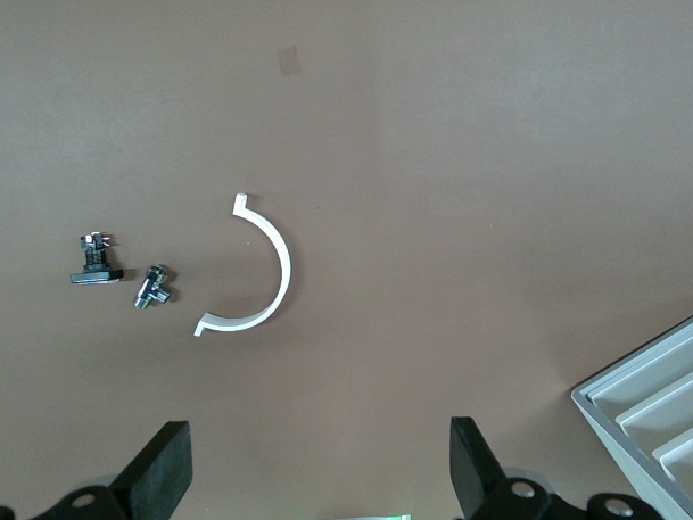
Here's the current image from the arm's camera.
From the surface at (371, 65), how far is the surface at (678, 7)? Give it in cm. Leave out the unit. 35.0
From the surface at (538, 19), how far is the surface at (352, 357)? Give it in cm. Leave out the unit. 46.7
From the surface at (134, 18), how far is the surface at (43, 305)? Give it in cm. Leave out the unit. 38.3
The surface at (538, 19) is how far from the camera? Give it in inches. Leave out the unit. 19.6
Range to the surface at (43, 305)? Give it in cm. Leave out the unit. 58.7
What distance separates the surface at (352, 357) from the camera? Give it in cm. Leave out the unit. 59.2
